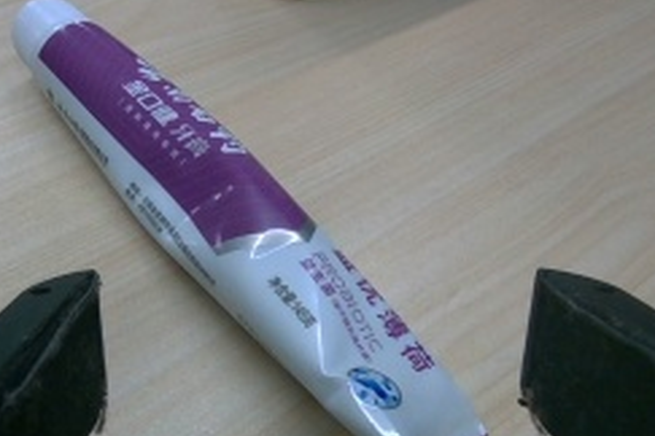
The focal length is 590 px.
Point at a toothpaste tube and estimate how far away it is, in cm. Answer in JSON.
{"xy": [238, 222], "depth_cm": 15.3}
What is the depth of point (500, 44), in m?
0.26
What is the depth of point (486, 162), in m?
0.21
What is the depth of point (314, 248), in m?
0.15
